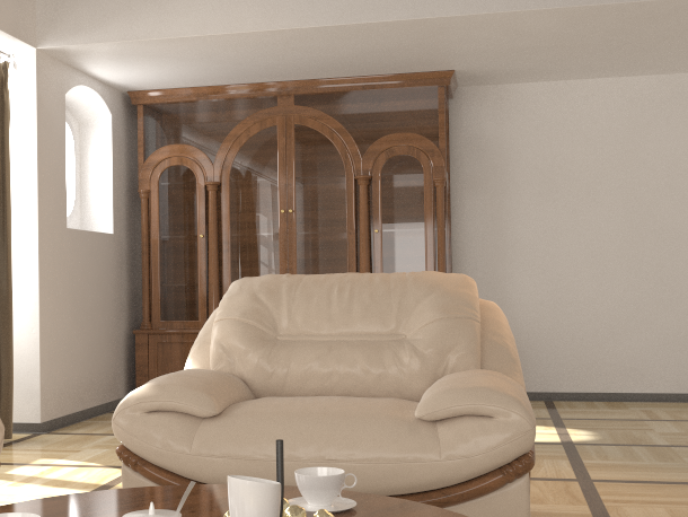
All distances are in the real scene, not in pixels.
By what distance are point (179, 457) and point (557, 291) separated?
4.79 m

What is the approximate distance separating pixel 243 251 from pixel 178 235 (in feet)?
1.63

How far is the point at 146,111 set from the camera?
23.8ft

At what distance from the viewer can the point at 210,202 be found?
7143 millimetres

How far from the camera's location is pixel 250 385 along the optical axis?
3571 millimetres

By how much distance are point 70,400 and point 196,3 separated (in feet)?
8.47

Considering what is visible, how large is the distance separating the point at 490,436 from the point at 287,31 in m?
3.40

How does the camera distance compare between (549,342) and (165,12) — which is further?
(549,342)

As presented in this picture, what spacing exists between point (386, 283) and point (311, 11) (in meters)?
2.45

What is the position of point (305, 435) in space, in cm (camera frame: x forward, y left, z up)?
(301, 12, -53)

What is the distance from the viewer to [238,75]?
22.4 ft

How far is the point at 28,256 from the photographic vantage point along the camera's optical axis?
230 inches

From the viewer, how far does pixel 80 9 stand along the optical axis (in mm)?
5832

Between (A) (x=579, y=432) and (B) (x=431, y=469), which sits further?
(A) (x=579, y=432)

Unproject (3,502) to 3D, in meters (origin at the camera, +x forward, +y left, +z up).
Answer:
(3.90, 1.36, -0.98)

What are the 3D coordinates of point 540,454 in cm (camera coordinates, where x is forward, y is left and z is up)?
(505, -97, -97)

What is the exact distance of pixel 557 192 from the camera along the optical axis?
7.38m

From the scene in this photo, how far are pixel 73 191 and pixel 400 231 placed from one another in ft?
7.59

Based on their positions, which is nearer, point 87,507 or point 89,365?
point 87,507

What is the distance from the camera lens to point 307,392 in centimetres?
354

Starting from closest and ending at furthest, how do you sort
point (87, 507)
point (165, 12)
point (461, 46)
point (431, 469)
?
1. point (87, 507)
2. point (431, 469)
3. point (165, 12)
4. point (461, 46)

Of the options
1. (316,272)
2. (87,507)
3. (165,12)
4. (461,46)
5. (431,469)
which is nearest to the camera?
(87,507)

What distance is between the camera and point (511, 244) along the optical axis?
24.3ft
